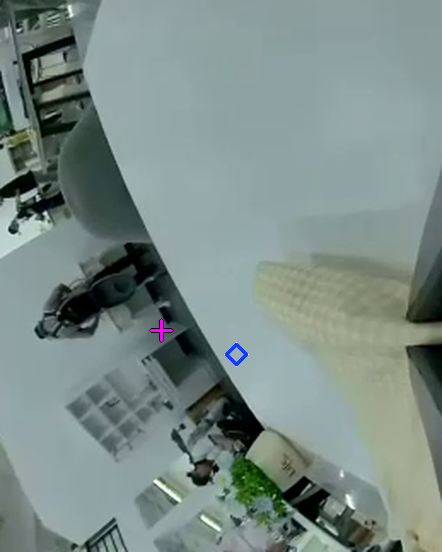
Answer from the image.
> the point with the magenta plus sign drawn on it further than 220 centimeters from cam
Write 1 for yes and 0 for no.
1
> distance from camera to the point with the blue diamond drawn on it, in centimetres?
Roughly 39.6 centimeters.
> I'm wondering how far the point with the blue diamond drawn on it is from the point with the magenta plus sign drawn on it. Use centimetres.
~347.9 centimeters
